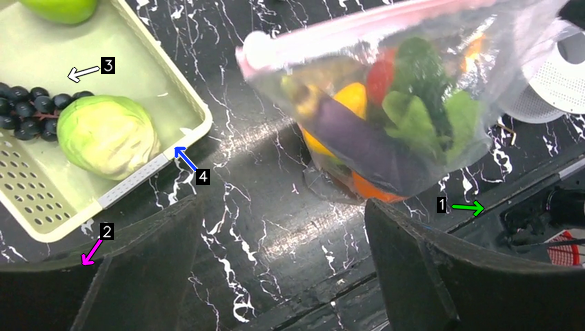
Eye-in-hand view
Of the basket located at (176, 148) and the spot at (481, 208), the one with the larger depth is the spot at (481, 208).
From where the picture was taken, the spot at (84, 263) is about 66 mm away.
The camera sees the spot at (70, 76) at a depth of 369 mm.
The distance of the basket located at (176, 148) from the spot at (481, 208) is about 449 mm.
